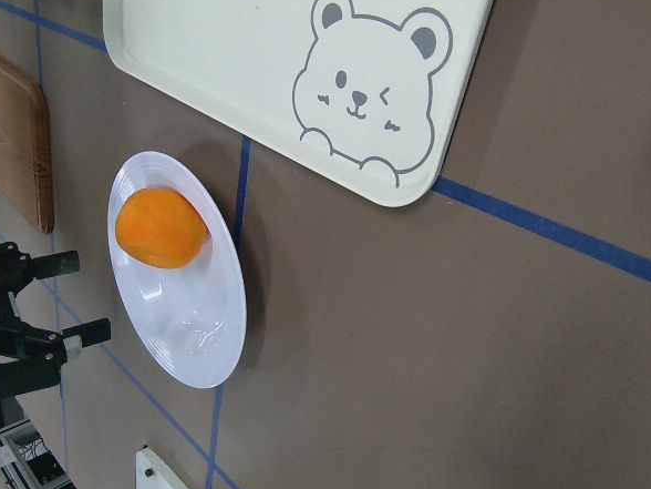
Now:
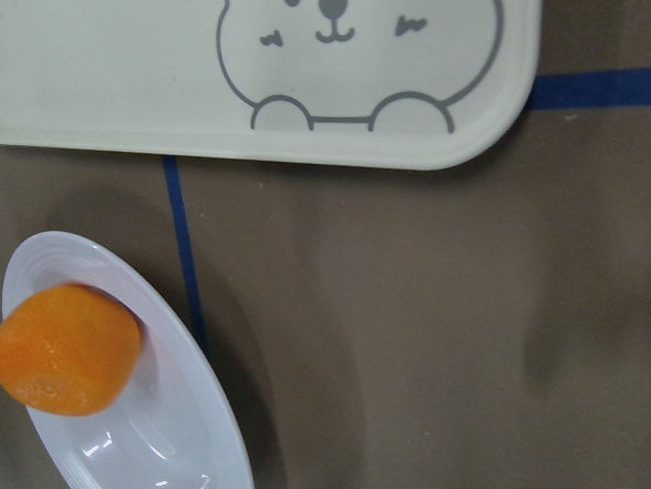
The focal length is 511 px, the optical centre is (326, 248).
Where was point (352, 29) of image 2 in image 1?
[365, 115]
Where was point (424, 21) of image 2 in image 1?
[399, 128]
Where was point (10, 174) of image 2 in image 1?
[137, 96]
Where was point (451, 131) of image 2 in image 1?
[396, 187]
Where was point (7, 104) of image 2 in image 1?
[149, 52]
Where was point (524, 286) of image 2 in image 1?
[411, 275]
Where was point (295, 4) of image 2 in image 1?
[340, 87]
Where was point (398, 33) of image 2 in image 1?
[385, 128]
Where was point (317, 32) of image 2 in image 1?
[347, 107]
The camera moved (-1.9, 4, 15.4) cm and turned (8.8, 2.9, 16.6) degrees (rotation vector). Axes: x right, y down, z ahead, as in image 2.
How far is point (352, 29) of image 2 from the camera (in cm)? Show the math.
Match in image 1: (365, 115)
Lens distortion: small
With the camera's turn undone = (365, 115) rotated by (-8.8, -2.9, -16.6) degrees = (311, 194)
Parallax in y = 194 − 29 = 165 px
Pixels from centre = 194 − 248 = -54 px
Depth = (focal length × move down − pixels from centre × move ahead) / parallax = (511 × 4 − (-54) × 15.4) / 165 = (2044 − (-831.6)) / 165 = 2875.6 / 165 = 17.4 cm
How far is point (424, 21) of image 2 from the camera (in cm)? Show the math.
Match in image 1: (399, 128)
Lens distortion: small
With the camera's turn undone = (399, 128) rotated by (-8.8, -2.9, -16.6) degrees = (347, 196)
Parallax in y = 196 − 21 = 175 px
Pixels from centre = 196 − 248 = -52 px
Depth = (focal length × move down − pixels from centre × move ahead) / parallax = (511 × 4 − (-52) × 15.4) / 175 = (2044 − (-800.8)) / 175 = 2844.8 / 175 = 16.3 cm
